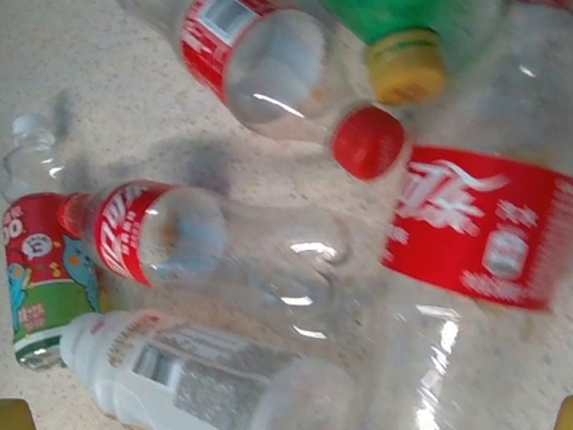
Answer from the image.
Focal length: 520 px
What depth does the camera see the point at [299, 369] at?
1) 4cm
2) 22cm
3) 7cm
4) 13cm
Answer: 2)
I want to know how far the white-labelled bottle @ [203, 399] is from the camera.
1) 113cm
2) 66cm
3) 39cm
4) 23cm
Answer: 4)
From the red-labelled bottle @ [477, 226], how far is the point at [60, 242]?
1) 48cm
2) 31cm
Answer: 2)
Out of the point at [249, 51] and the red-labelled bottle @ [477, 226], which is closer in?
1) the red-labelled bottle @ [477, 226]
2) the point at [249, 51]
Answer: 1)
